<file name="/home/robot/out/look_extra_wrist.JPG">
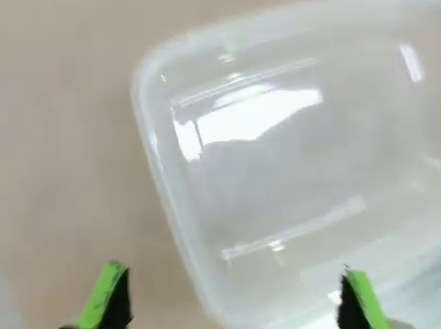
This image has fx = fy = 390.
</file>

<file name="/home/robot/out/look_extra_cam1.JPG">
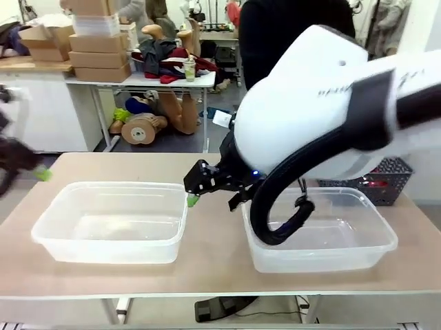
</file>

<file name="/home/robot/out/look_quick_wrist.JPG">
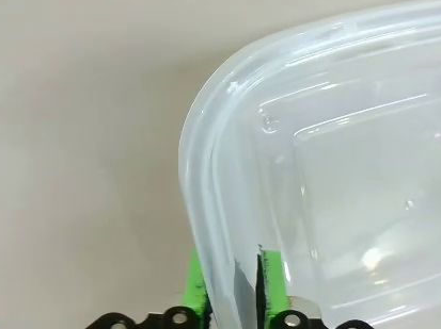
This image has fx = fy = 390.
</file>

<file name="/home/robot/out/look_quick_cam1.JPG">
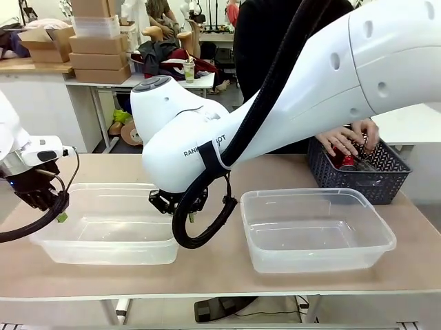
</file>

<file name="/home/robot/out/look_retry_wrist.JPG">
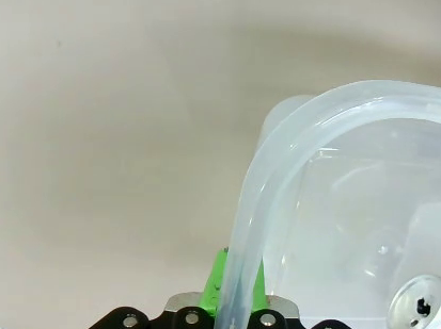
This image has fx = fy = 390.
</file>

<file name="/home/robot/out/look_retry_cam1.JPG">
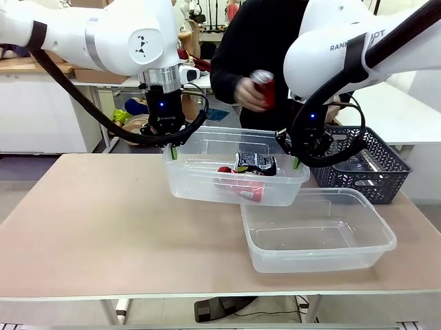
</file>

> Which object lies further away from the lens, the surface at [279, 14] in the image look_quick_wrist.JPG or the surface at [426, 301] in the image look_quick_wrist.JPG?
The surface at [426, 301] in the image look_quick_wrist.JPG
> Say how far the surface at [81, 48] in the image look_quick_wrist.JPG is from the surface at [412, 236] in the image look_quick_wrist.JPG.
About 21.4 cm
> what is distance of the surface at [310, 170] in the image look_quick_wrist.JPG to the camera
About 19.8 cm
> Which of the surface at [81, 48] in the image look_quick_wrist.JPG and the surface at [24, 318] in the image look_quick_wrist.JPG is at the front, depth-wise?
The surface at [81, 48] in the image look_quick_wrist.JPG
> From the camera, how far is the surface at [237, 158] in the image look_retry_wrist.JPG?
About 33.9 cm
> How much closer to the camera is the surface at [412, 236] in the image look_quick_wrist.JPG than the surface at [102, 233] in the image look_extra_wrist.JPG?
12.5 cm
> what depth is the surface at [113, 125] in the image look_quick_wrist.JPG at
About 19.3 cm
